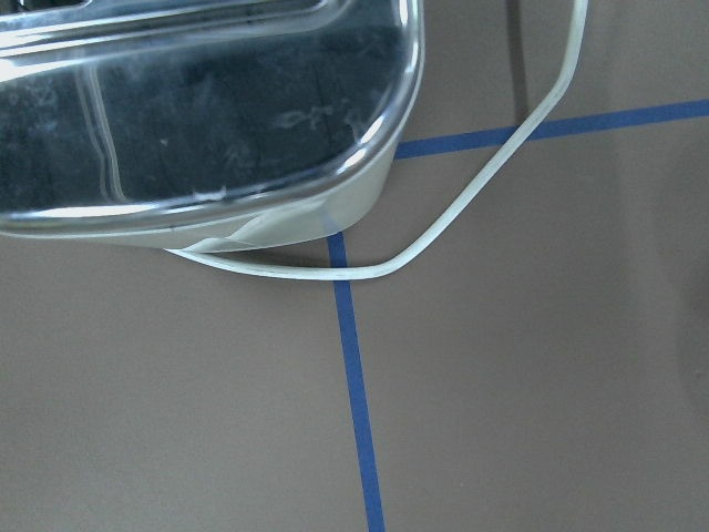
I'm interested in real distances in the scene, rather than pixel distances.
Measure the point at column 69, row 384 to the point at column 499, row 218, straight line.
28.5 cm

Measure the point at column 336, row 233 to the point at column 115, row 212, straight line.
18.3 cm

Measure the point at column 20, row 289 to the point at column 360, row 118, straight line.
28.4 cm

Which is the closer of the two, the point at column 499, row 218 or the point at column 115, row 212?
the point at column 115, row 212

When you look at this photo, can you tell me which of the two, the point at column 360, row 118 or the point at column 336, row 233, is positioned farther away from the camera that took it?
the point at column 336, row 233

